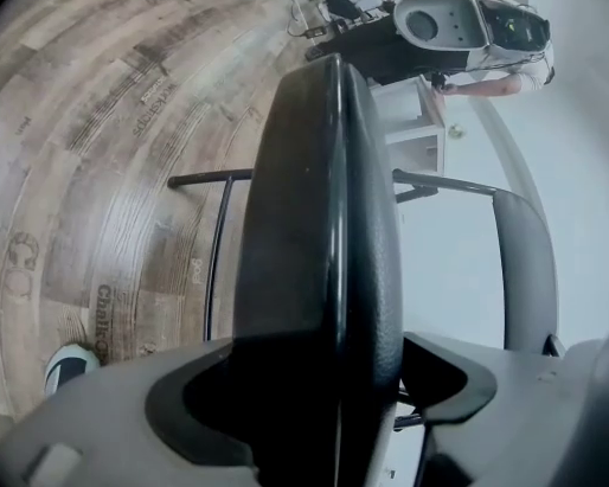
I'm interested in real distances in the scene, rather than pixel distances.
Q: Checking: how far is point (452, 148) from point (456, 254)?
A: Approx. 109.9 cm.
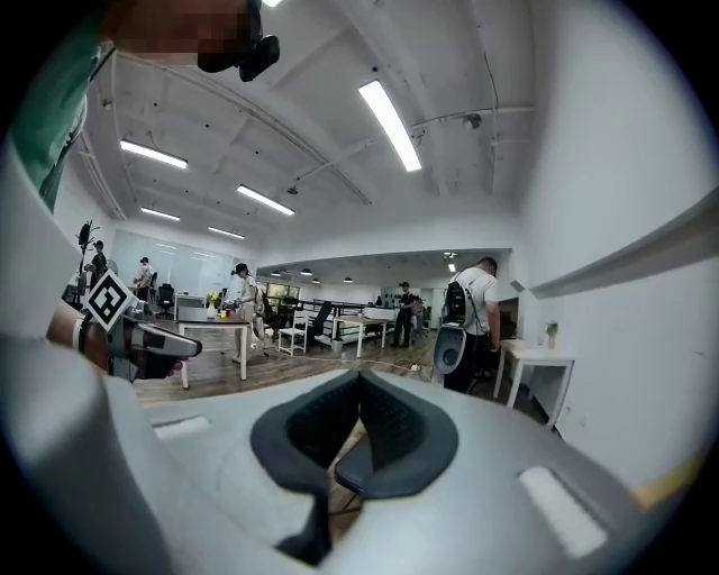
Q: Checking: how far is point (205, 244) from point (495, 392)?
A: Approx. 852.6 cm.
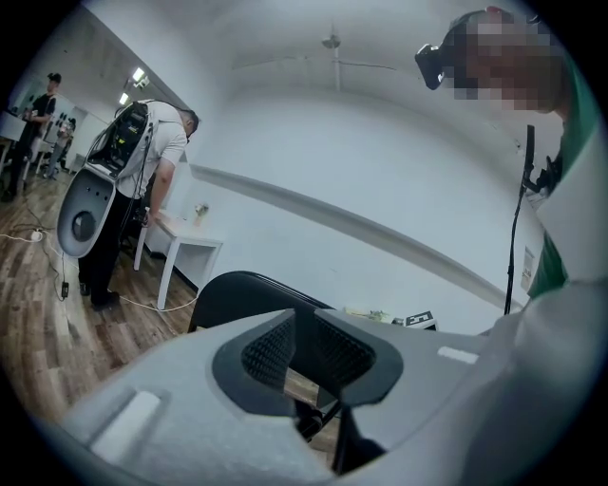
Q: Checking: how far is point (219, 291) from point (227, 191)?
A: Approx. 161.7 cm.
